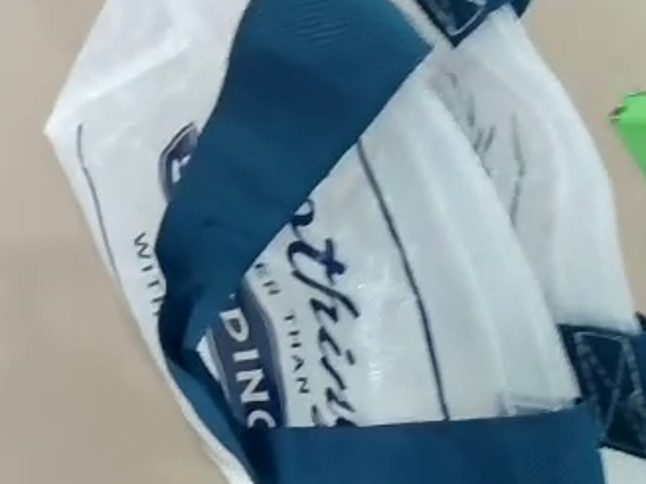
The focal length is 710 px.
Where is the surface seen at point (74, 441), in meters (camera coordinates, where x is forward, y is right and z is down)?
(0.395, -0.150, 0.114)

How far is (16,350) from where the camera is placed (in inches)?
15.47

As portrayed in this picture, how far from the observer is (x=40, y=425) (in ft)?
1.287

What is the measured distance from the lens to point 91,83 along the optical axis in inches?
15.96

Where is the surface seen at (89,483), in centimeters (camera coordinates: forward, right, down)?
(39.5, -14.2, 14.0)

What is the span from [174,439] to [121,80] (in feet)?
0.700

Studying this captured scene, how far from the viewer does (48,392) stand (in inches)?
15.53

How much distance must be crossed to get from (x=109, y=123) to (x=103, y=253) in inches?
2.98

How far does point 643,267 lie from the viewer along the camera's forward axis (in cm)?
47.4

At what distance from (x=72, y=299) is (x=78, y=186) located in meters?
0.065

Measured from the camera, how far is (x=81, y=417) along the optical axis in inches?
15.64

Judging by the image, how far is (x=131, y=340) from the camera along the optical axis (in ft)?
1.332

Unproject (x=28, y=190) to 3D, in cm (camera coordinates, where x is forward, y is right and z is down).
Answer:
(40.0, -17.4, -3.4)

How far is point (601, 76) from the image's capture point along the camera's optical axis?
18.62 inches

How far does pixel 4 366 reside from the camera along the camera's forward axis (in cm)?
39.1
